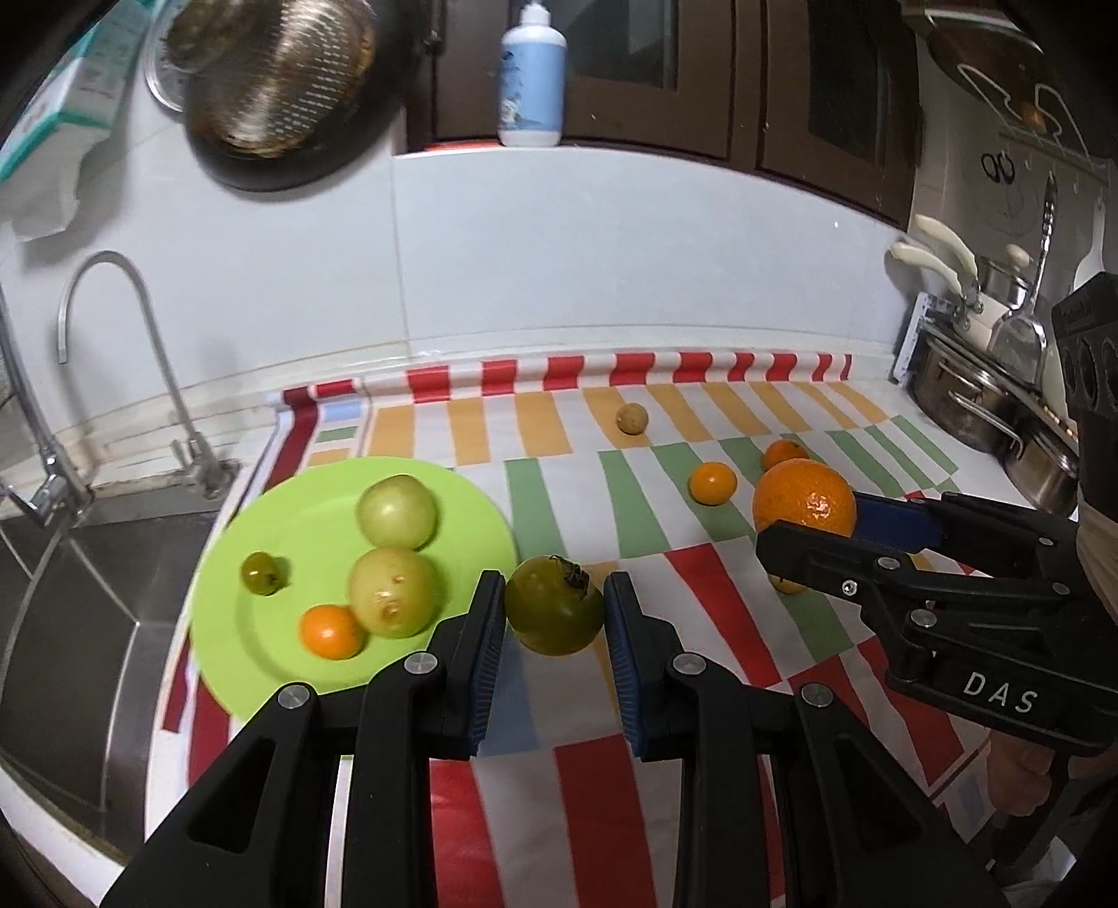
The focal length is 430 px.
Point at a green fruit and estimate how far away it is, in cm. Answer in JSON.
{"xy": [555, 604], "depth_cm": 10.8}
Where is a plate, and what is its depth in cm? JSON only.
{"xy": [231, 628], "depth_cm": 19.6}
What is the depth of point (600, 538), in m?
0.29
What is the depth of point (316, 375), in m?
0.39
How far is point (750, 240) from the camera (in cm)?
39.2
